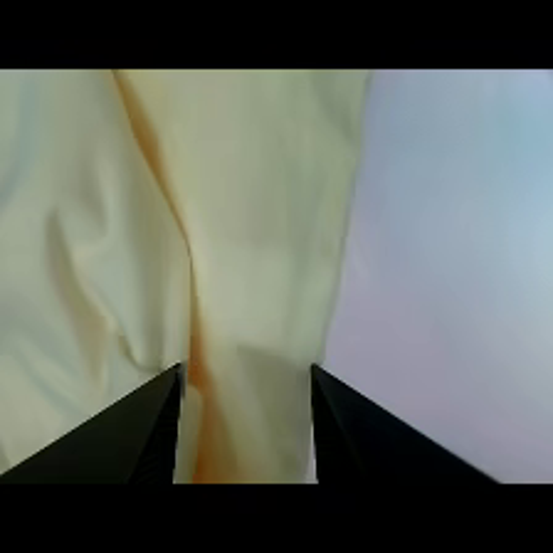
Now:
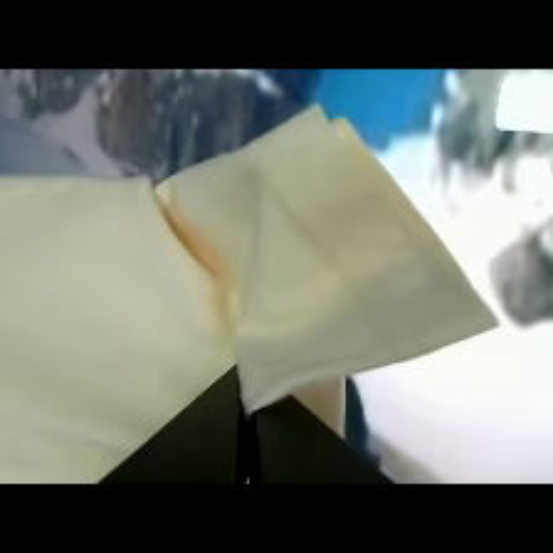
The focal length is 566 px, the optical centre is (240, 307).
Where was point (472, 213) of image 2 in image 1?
out of view
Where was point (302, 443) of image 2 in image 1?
on the gripper
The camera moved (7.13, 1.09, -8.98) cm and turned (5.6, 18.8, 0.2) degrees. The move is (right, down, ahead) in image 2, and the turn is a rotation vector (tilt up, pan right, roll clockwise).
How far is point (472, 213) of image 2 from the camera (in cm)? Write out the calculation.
Match in image 1: out of view, so can't triangulate
Depth ≈ 19.0 cm
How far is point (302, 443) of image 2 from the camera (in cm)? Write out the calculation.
Match in image 1: it moves with the camera, so can't triangulate
Depth ≈ 13.8 cm
